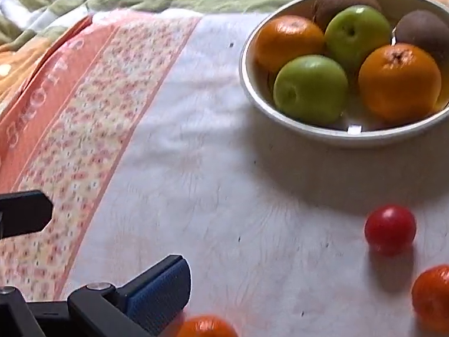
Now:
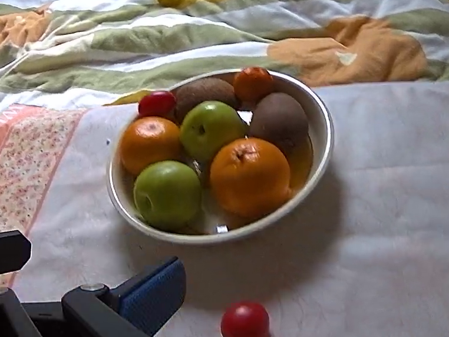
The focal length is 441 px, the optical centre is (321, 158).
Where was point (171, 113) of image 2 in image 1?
[311, 17]
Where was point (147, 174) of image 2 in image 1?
[294, 65]
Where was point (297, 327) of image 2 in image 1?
[441, 239]
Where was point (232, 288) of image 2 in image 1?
[373, 193]
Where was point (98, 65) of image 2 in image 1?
out of view
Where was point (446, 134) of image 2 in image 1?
out of view
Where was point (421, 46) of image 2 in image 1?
out of view
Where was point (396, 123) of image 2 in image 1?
out of view
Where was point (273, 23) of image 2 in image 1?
out of view
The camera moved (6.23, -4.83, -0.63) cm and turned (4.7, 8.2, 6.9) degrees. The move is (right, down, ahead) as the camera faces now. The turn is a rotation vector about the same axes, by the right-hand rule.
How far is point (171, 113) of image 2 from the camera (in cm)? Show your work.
Match in image 1: (311, 17)
Lens distortion: too large to triangulate
Estimated depth ≈ 39.4 cm
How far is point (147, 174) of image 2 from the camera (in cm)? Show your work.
Match in image 1: (294, 65)
Lens distortion: too large to triangulate
Estimated depth ≈ 32.0 cm
